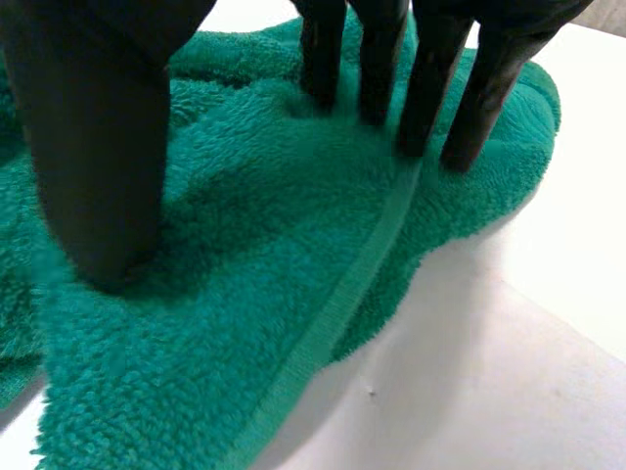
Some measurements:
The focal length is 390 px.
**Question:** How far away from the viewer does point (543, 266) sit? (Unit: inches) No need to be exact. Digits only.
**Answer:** 6

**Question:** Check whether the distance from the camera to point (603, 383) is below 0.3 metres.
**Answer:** Yes.

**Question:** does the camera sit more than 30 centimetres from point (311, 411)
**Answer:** No.

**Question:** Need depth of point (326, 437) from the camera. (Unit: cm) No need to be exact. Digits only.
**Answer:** 11

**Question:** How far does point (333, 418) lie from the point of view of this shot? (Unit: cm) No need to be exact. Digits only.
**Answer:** 11

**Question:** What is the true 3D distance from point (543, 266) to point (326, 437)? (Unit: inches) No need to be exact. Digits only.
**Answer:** 5

